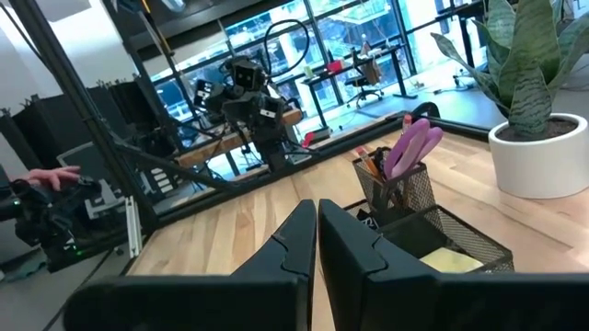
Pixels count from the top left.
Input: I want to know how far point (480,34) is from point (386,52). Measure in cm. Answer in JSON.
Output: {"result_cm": 395.5}
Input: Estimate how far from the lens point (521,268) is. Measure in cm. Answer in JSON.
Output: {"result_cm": 28.1}
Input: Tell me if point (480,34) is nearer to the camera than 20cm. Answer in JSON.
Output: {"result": false}
